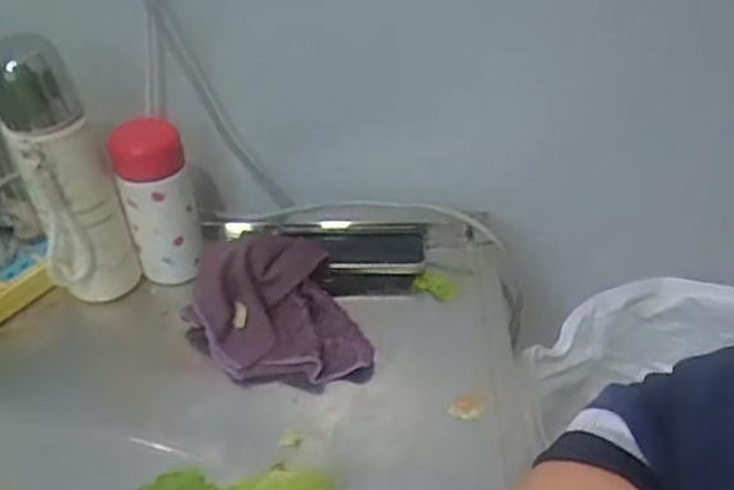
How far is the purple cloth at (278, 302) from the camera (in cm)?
67.5
